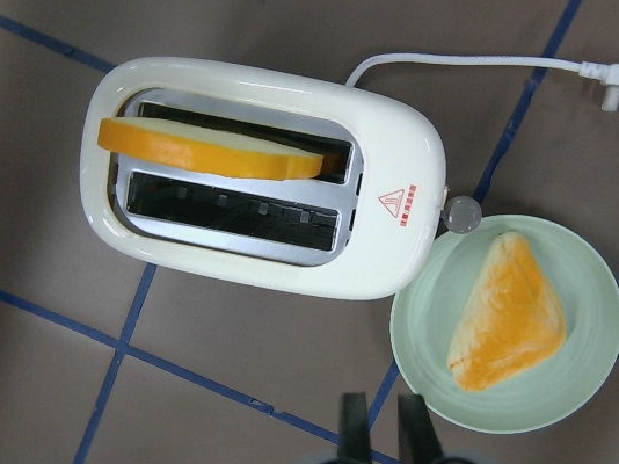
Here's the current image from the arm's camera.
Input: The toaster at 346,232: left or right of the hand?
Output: left
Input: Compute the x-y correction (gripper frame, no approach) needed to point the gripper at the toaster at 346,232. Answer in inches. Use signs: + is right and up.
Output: -0.4, 1.7
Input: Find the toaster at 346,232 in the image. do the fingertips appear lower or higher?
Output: lower
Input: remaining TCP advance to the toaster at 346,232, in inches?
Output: 6.6
